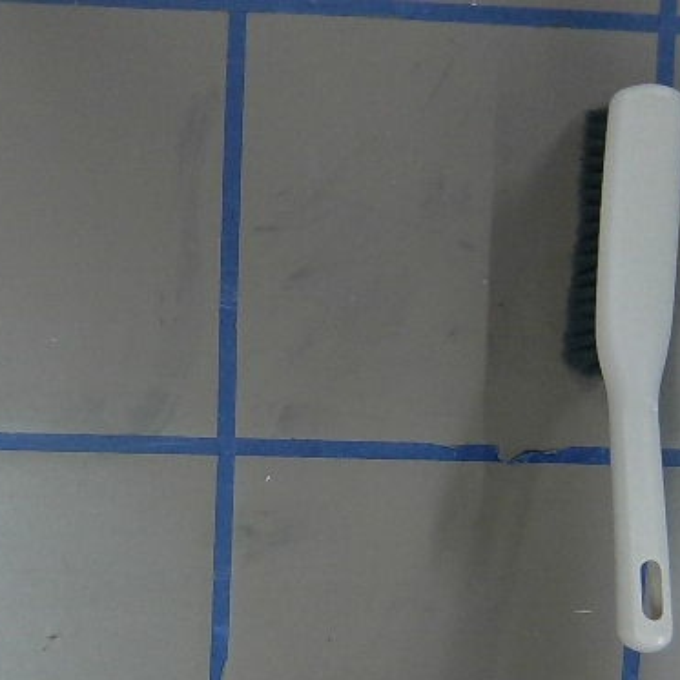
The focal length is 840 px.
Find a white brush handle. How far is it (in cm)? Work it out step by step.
Pixel: (648, 113)
Opposite edges: (629, 646), (643, 86)
Size in the image = sqrt((643 - 629)^2 + (646 - 86)^2) = 560 px
True size ≈ 27.3 cm
Distance = focal length * true size / size in the image = 840 * 27.3 / 560 = 41.0 cm
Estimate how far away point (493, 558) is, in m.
0.481
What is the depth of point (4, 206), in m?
0.454
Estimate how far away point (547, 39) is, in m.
0.461
